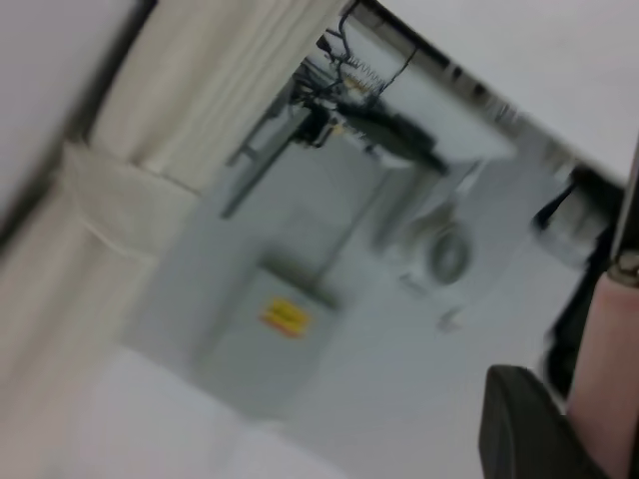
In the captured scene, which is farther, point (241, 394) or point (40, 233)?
point (241, 394)

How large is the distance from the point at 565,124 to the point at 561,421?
62.1 centimetres

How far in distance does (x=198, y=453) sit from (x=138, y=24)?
3239 millimetres

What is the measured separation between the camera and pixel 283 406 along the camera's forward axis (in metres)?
3.564

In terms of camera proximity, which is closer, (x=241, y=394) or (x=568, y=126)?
(x=568, y=126)

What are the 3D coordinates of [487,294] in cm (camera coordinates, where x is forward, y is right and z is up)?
(337.9, 96.0, -27.9)

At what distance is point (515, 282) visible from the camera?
3.427 meters

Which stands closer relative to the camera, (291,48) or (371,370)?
(291,48)

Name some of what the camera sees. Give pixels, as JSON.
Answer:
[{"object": "pink spoon", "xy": [611, 368]}]

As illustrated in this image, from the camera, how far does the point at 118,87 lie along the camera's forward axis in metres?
0.761

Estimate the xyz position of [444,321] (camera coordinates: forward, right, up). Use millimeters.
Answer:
(3499, 749, -444)

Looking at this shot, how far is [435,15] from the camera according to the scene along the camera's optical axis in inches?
24.87

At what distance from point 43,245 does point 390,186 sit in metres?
2.793

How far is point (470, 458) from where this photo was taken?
3627mm

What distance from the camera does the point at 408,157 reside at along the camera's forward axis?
6.202ft

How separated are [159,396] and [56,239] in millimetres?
2989

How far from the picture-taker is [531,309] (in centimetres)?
344.2

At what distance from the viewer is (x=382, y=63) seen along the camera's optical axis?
130.0cm
